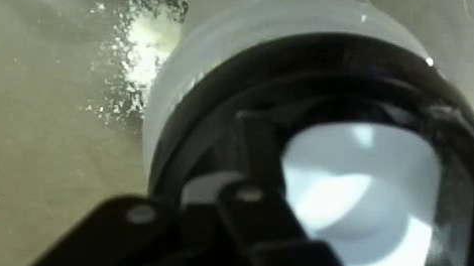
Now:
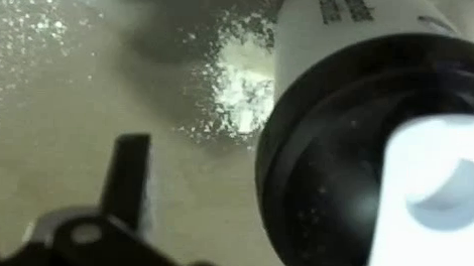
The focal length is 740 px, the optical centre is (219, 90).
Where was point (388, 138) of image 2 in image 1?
moved
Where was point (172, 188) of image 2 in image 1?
[79, 174]
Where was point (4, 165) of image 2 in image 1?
out of view
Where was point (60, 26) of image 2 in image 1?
out of view
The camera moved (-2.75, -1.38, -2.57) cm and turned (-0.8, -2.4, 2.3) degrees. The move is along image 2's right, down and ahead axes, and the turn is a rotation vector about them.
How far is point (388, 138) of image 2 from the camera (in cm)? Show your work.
Same point in image 1: it moved, so can't triangulate
Depth by eye: about 19.6 cm
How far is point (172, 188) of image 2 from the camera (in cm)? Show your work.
Same point in image 1: (79, 174)
Lens distortion: small
Without the rotation = (79, 174) rotated by (0.8, 2.4, -2.3) degrees = (114, 168)
Disparity in x = 114 - 172 = -58 px
Pixels from centre = 114 - 219 = -105 px
Depth = (focal length * move right - pixels from centre * move ahead) / disparity = (740 * (-2.75) - (-105) * (-2.57)) / (-58) = (-2035 - 269.85) / (-58) = -2304.85 / (-58) = 39.7 cm
